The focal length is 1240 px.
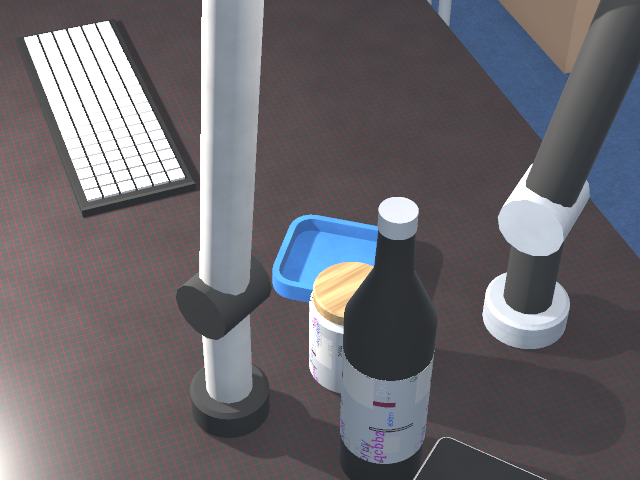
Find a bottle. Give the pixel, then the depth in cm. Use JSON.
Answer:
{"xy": [387, 357], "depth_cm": 98.3}

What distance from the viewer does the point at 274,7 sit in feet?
5.51

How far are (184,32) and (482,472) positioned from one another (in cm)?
78.2

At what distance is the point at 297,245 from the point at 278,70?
1.078ft

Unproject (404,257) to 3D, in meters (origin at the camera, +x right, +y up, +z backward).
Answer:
(0.064, -0.013, -0.941)

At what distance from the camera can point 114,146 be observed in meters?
1.43

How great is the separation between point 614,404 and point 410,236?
365 millimetres

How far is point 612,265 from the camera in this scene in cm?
131.9

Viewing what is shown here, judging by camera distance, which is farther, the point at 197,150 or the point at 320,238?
the point at 197,150

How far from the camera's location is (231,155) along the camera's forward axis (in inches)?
36.29

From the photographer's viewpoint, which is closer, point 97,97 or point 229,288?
point 229,288

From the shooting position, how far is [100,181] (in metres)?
1.38

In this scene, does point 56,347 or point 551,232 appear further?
point 56,347

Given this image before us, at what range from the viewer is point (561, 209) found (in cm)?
111.6

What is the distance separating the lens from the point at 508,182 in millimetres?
1418

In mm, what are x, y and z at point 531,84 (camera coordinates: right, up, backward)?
(527, 387, -3088)

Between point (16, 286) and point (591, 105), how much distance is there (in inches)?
24.37

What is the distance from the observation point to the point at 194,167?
4.694ft
